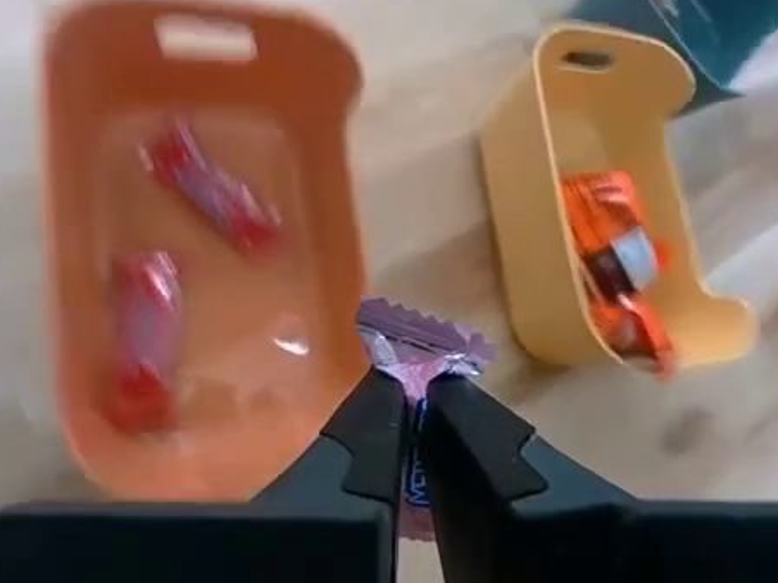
In order to align with the yellow-orange bin near (x=606, y=202), should the arm translate left or right? right
Measured only along the gripper's pointing direction, how far away from the fingertips is the orange bin near (x=197, y=237)? Roughly is fine. about 5 in
Along the gripper's axis, how far is the yellow-orange bin near (x=606, y=202) ahead of the jaws? Roughly is fine. about 7 in
Is the orange bin near (x=197, y=237) to your left, gripper-wise? (yes/no) yes
Please tell me the depth of the purple-wrapped candy near (x=416, y=344) as seen from the camera. Roughly is fine. about 4 in
